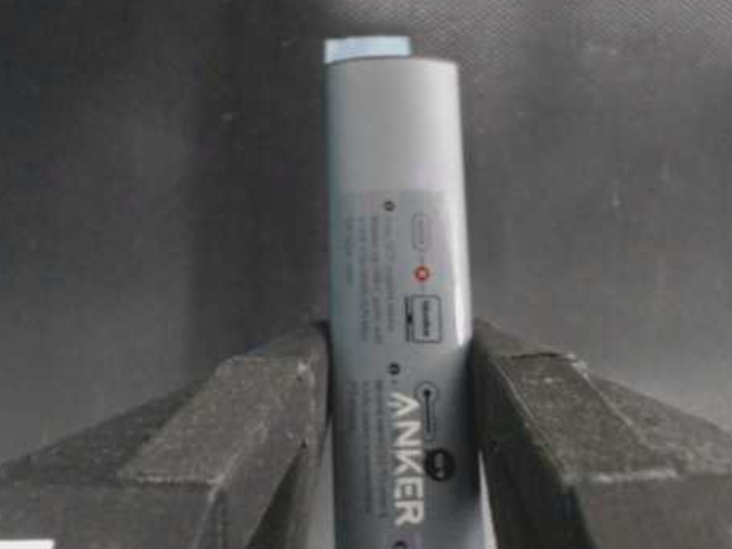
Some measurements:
Based on this photo, what's the distance between point (x=122, y=78) and point (x=537, y=142), in millimeters?
About 88 mm.
Estimate how far from the lens point (x=537, y=142) is. Use millimeters.
About 217 mm.
Let me know the depth of point (x=214, y=42). Use millimeters.
About 215 mm.
